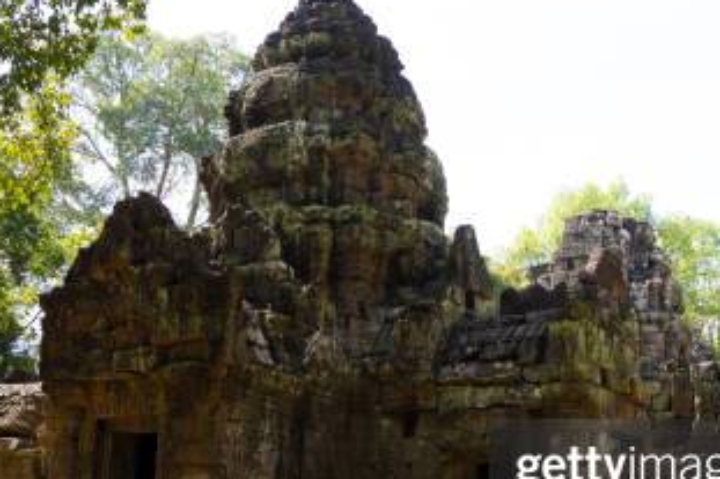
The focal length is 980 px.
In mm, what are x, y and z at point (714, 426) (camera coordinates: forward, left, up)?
(9758, -3592, -1902)

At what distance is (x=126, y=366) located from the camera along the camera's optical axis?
9.99 metres

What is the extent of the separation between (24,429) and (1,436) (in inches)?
15.9

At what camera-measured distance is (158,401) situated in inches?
390

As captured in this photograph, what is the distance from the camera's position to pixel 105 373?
10.1 metres

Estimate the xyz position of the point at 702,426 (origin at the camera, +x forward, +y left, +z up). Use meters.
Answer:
(9.80, -3.49, -1.91)

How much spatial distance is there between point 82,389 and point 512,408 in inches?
183

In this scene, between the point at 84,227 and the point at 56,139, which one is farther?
the point at 84,227

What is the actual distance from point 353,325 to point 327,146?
7.63ft

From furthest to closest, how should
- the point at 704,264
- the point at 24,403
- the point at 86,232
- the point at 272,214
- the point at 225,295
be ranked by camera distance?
the point at 704,264 → the point at 86,232 → the point at 24,403 → the point at 272,214 → the point at 225,295

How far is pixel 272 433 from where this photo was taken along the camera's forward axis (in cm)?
1030

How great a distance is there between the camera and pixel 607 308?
11197 mm

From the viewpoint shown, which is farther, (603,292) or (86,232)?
(86,232)

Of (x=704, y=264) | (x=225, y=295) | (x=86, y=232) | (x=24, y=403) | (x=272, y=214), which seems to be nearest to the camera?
(x=225, y=295)

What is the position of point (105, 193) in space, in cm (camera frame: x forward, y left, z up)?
(2999, 775, 138)

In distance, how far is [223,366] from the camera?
376 inches

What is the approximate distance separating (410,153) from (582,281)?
298cm

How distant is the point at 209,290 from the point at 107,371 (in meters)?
1.44

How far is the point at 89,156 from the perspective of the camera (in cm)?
2965

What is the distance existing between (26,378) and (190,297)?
803cm

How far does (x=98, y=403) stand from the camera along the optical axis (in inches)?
406

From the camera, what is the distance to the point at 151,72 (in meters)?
30.4

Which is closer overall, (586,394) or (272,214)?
(586,394)
